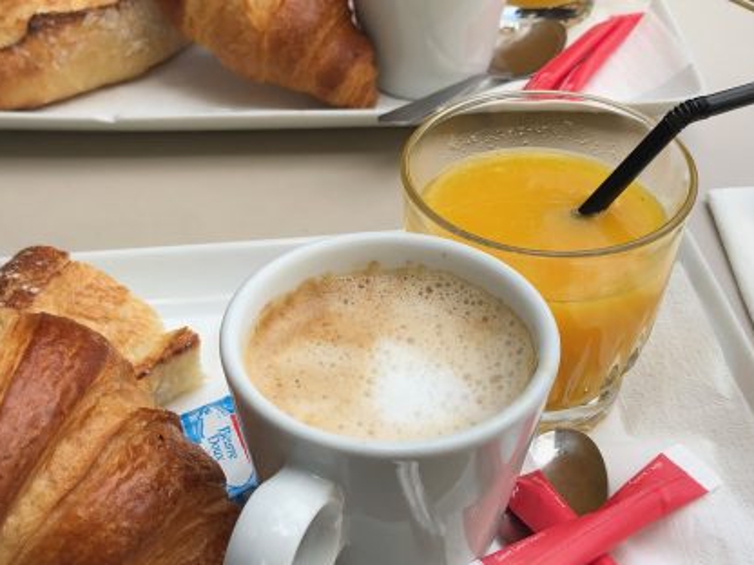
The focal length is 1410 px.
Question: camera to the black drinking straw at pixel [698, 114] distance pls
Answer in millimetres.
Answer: 375

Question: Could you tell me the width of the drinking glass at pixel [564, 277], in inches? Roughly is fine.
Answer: 3

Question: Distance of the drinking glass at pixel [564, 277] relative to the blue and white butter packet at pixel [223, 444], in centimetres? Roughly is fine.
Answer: 11

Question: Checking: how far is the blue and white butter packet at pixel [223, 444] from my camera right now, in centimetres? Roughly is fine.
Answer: 41

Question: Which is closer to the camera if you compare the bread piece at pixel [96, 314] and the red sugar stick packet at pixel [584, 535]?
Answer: red sugar stick packet

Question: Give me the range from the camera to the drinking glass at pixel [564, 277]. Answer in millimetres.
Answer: 376

